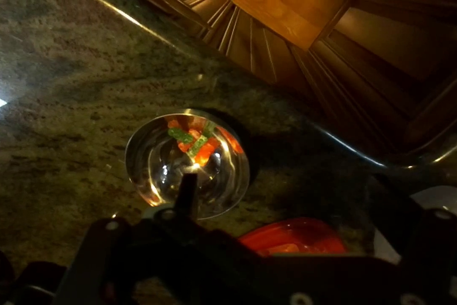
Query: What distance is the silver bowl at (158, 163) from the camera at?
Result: Approximately 0.326 m
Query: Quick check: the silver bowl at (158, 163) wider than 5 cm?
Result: Yes
